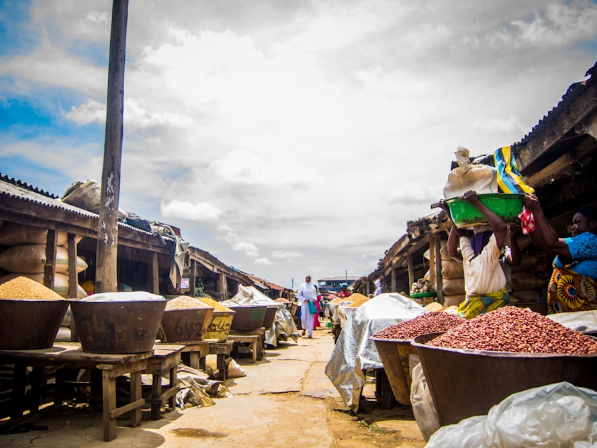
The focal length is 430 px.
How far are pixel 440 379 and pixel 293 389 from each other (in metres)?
4.01

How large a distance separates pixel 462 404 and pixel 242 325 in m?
7.09

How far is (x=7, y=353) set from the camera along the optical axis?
3.73 m

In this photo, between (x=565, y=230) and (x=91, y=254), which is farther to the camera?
(x=91, y=254)

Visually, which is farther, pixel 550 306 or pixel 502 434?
pixel 550 306

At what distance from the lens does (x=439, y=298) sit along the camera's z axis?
764 cm

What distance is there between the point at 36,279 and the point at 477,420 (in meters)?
6.16

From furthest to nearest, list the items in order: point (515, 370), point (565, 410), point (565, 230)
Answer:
point (565, 230)
point (515, 370)
point (565, 410)

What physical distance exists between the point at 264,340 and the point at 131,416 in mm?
6298

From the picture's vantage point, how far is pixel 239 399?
5.07 metres

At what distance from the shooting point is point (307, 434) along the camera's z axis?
362 cm

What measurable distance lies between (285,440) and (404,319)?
1.81 metres

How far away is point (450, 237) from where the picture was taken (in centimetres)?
374

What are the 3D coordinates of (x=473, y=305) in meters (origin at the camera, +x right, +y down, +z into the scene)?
(1.42, 0.67, 3.50)

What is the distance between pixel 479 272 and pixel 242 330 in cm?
612

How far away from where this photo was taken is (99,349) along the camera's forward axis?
12.1 feet

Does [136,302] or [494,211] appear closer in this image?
[494,211]

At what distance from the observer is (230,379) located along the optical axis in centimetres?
654

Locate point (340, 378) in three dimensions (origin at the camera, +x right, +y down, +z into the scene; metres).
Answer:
(0.43, 1.60, 4.44)

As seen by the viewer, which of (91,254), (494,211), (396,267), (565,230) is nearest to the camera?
(494,211)

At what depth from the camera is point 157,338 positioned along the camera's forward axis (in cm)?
588

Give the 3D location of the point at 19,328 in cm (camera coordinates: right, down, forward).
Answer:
(-253, 94, 381)

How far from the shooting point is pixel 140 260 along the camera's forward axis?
35.5 feet
